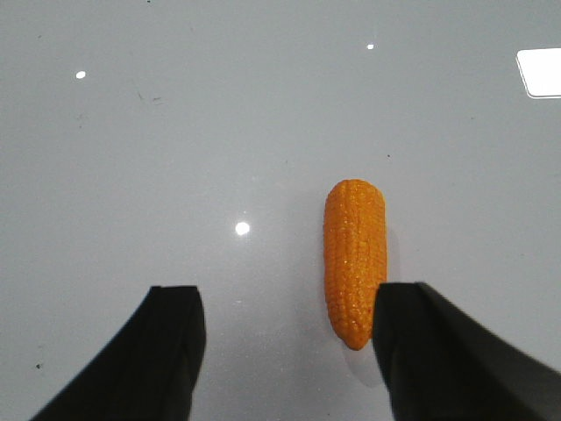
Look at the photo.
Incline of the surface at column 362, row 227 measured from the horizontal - 13 degrees
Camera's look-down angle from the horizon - 56 degrees
